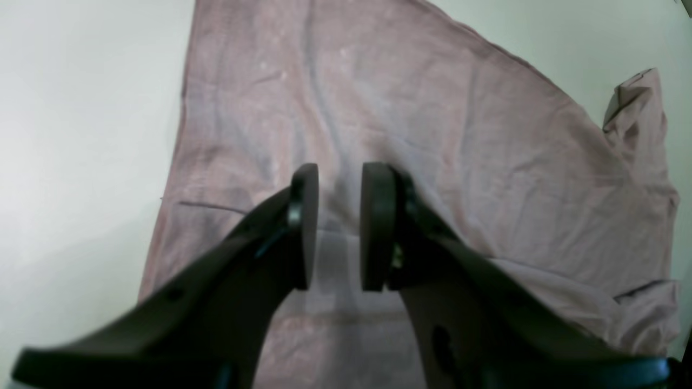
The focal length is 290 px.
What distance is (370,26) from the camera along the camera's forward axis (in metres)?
0.207

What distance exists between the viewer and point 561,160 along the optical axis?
300mm

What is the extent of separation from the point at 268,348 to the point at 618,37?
0.486 m

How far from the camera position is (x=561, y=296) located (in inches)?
12.19

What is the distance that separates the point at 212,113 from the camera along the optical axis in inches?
6.65

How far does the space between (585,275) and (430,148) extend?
256mm

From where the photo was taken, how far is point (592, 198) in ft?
1.072

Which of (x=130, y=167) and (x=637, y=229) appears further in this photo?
(x=637, y=229)

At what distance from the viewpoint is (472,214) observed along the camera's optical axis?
0.837 feet

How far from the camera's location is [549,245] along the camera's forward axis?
29.9 cm

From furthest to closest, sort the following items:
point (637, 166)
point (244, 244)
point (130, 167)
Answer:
point (637, 166), point (130, 167), point (244, 244)

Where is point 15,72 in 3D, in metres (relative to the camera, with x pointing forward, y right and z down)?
(0.135, -0.159, -0.059)

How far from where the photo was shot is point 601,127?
0.329 m

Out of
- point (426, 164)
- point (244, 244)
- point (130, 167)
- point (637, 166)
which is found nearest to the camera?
point (244, 244)

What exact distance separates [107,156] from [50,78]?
4.4cm

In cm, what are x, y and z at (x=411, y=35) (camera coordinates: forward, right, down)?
(22.1, 4.5, -12.2)

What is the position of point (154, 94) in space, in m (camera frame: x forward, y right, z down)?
(0.158, -0.106, -0.056)

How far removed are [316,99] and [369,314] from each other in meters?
0.157

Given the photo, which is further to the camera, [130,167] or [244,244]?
[130,167]

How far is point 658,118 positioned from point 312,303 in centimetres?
49.6

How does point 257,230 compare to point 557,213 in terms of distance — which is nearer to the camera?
point 257,230

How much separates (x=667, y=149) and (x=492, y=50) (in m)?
0.342

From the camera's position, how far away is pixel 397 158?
0.221 meters
